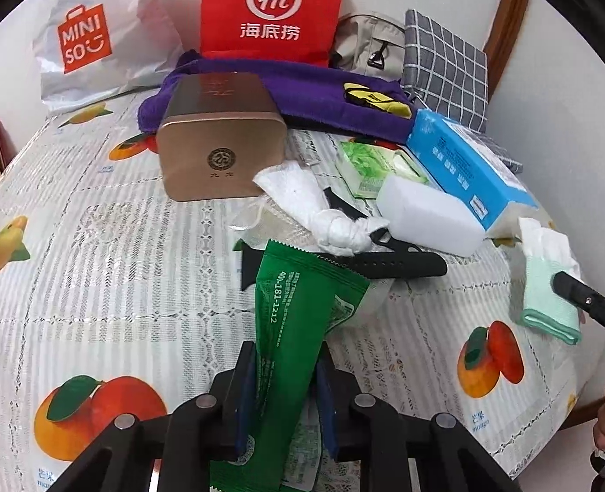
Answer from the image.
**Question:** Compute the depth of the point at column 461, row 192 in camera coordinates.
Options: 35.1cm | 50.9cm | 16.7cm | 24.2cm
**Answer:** 24.2cm

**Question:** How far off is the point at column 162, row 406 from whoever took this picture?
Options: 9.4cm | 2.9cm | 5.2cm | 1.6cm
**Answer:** 9.4cm

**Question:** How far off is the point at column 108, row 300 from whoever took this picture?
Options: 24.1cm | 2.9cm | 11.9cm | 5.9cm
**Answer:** 11.9cm

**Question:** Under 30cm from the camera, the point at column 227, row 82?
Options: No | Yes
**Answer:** Yes

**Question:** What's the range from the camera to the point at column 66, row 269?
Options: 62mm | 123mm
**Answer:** 123mm

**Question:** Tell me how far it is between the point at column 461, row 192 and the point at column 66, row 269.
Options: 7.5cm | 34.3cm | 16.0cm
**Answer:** 34.3cm

